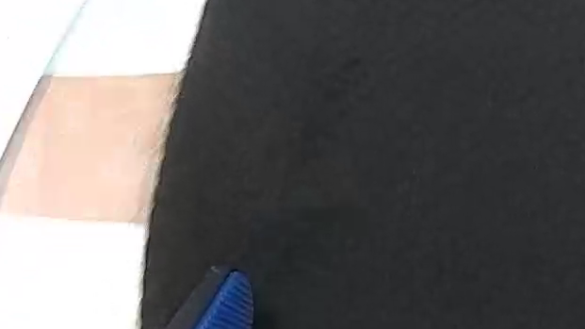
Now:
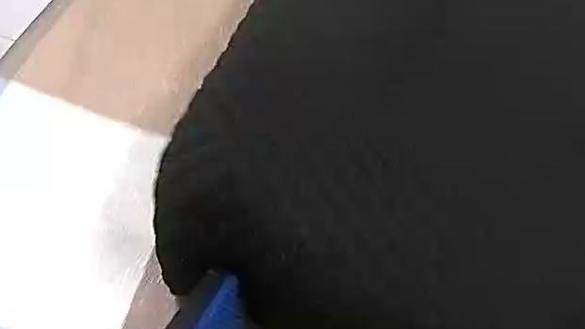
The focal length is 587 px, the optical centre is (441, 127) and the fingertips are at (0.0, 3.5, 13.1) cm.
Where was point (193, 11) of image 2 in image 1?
[134, 102]
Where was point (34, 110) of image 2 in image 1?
[22, 233]
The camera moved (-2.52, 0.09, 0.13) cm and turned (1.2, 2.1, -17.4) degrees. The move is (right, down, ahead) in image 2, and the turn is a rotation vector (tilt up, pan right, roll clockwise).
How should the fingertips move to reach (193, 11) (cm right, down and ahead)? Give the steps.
In image 1: (134, 102)
Lens distortion: too large to triangulate
Depth ≈ 19.2 cm
Right of the camera ≈ -8.8 cm
Down from the camera ≈ -4.1 cm
Offset = (right, down, depth) - fingertips = (-8.8, -4.1, 19.2) - (0.0, 3.5, 13.1) = (-8.8, -7.6, 6.1) cm
Between the fingers? no
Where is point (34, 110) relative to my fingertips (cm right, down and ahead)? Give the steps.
In image 1: (22, 233)
Lens distortion: too large to triangulate
Depth ≈ 14.5 cm
Right of the camera ≈ -12.2 cm
Down from the camera ≈ -0.5 cm
Offset = (right, down, depth) - fingertips = (-12.2, -0.5, 14.5) - (0.0, 3.5, 13.1) = (-12.2, -4.0, 1.4) cm
Between the fingers? no
